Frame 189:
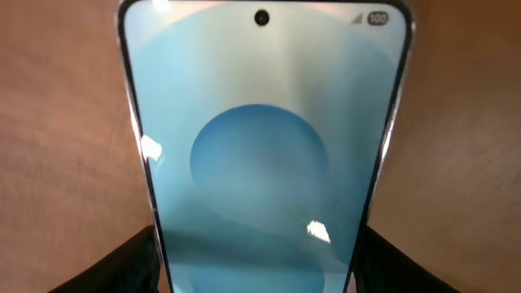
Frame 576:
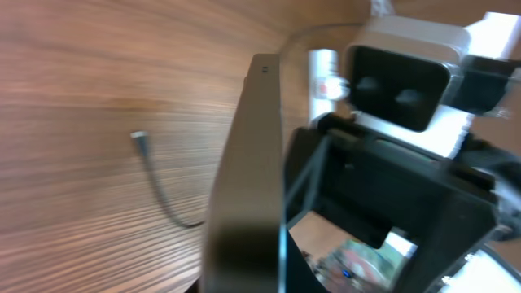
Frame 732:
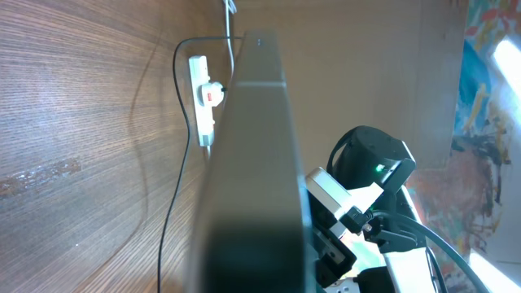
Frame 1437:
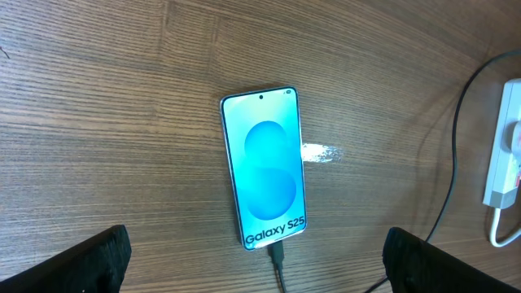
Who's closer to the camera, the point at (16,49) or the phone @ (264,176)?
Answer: the point at (16,49)
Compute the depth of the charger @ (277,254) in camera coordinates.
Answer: about 268 mm
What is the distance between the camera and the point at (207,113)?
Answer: about 211 mm
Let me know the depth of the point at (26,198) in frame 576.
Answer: about 249 mm
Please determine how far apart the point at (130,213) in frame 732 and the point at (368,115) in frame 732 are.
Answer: about 861 mm
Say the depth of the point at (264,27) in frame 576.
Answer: about 450 mm
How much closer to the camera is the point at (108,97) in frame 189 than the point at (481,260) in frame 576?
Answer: 146 mm
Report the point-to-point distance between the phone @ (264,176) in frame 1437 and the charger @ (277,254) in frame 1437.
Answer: about 90 mm
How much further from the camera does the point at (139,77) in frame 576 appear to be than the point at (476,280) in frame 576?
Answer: about 89 mm
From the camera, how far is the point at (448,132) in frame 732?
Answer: about 969 mm
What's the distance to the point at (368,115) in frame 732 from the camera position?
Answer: about 969 mm
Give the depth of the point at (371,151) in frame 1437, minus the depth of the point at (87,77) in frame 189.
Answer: 220 mm
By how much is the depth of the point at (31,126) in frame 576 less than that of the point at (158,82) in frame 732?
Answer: 190 mm
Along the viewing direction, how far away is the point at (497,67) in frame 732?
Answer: about 2140 mm
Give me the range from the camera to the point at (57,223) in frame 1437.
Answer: about 183 mm
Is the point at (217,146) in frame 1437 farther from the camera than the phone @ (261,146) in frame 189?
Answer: yes
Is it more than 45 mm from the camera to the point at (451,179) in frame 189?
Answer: yes
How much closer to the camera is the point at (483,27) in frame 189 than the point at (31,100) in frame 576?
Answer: 175 mm
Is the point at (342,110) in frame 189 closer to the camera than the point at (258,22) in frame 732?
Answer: yes
